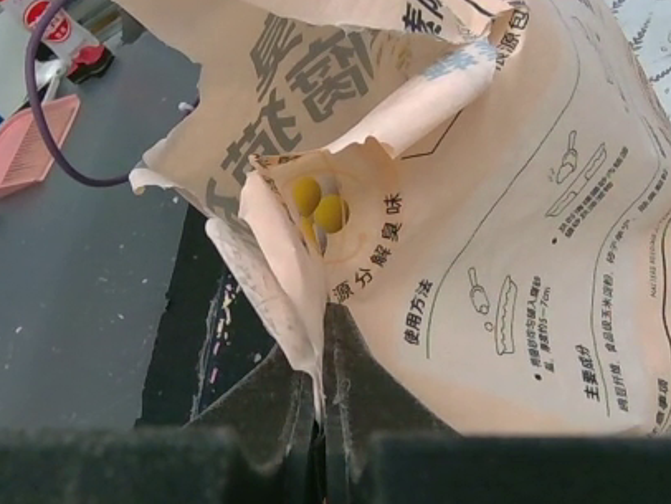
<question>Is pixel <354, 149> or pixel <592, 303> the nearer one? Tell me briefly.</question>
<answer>Pixel <354, 149>.</answer>
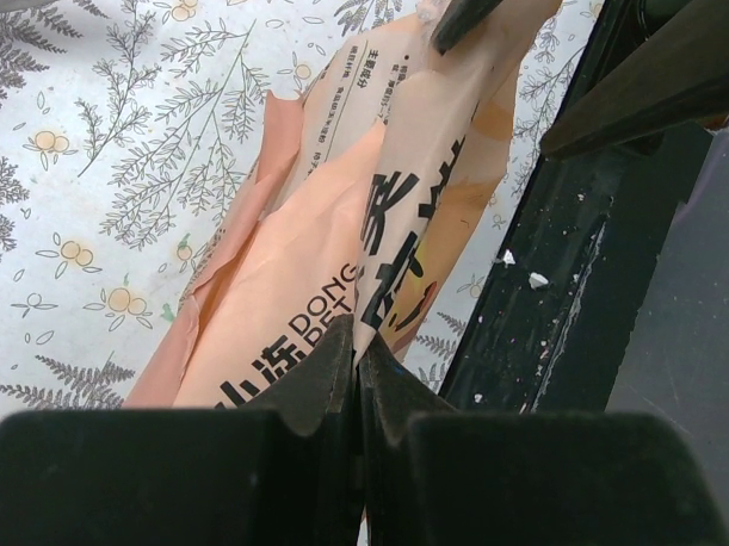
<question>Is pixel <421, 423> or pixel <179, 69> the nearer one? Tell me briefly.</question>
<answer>Pixel <421, 423>.</answer>
